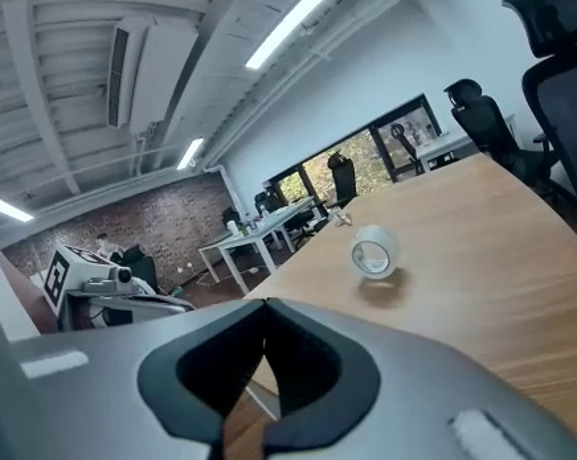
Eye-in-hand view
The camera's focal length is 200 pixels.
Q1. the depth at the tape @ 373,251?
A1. 53.2 centimetres

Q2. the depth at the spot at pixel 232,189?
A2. 498.4 centimetres

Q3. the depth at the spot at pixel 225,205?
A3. 500.5 centimetres

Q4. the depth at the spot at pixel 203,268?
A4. 434.2 centimetres

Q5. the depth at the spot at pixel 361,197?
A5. 121.2 centimetres

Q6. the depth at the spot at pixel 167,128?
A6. 240.5 centimetres

